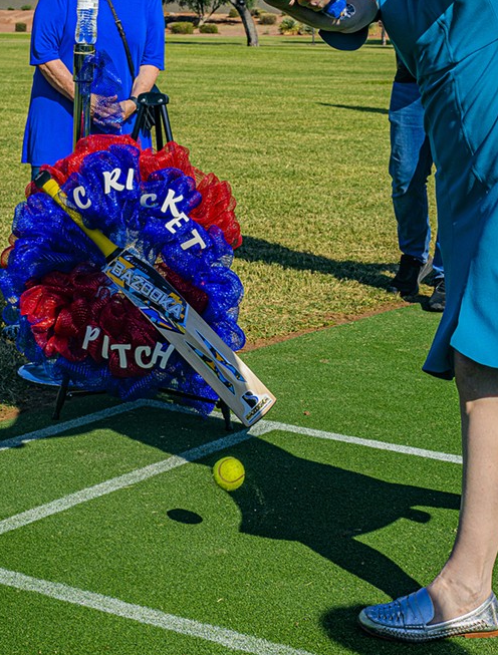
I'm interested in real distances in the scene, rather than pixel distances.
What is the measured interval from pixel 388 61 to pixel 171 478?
47.8 m

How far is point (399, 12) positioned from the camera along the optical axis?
10.9 ft

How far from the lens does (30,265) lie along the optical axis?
545 cm

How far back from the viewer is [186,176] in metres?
5.32

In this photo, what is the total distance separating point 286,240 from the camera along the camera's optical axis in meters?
10.5

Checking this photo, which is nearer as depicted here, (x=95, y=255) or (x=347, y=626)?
(x=347, y=626)

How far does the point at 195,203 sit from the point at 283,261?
4.34 meters

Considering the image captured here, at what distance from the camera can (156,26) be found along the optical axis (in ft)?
21.3

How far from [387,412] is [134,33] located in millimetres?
2501

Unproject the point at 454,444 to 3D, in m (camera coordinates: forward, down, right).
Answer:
(5.39, 0.54, 0.95)

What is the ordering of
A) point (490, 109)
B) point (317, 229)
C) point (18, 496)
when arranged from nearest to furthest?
point (490, 109)
point (18, 496)
point (317, 229)

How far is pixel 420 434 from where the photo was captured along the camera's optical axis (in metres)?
5.55

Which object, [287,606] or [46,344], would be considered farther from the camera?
[46,344]

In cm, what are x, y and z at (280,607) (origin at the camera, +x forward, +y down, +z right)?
(380, 89, 10)

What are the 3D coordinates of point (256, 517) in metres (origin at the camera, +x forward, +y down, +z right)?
(4.56, 0.73, 0.03)

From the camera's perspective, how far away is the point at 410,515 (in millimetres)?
4554

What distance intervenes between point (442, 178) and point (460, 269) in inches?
11.2

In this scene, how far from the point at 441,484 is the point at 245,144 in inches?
519

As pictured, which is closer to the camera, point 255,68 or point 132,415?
point 132,415

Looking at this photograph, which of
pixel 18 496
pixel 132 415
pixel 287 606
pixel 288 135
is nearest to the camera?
pixel 287 606

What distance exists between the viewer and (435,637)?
354 cm

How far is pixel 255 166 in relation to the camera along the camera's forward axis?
15.3 meters

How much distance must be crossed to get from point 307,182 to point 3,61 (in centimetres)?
2790
